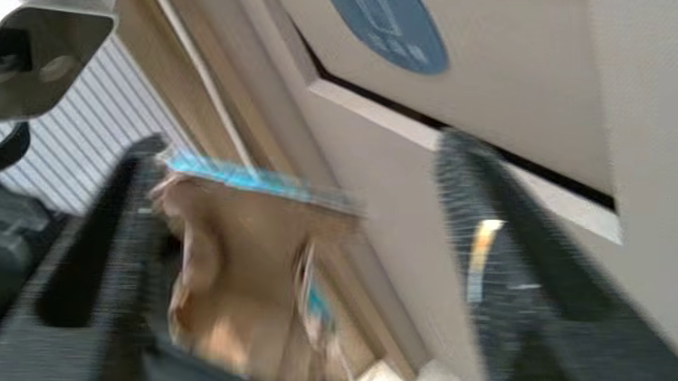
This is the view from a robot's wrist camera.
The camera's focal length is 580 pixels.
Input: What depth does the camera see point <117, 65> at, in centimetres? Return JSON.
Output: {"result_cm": 55.3}
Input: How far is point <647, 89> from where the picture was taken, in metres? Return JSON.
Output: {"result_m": 0.227}
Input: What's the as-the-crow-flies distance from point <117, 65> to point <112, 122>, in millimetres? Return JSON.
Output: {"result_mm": 60}
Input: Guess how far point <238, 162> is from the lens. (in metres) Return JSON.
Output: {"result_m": 0.658}
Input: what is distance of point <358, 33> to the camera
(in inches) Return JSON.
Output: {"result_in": 15.3}
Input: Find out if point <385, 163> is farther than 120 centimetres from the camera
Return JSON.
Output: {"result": false}
